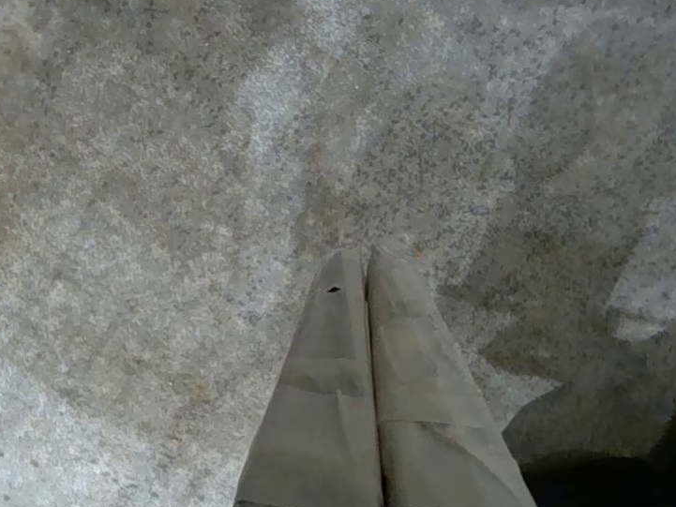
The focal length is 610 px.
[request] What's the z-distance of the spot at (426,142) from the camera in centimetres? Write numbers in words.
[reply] forty-two centimetres
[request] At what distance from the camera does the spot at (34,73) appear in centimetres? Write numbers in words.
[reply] forty centimetres
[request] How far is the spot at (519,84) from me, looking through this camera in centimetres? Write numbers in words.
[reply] forty centimetres
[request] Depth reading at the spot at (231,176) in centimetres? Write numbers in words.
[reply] forty-two centimetres
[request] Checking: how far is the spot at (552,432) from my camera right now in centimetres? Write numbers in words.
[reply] forty-nine centimetres
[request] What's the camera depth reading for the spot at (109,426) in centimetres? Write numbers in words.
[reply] forty-nine centimetres
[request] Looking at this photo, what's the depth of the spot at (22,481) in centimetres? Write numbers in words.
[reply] fifty-one centimetres
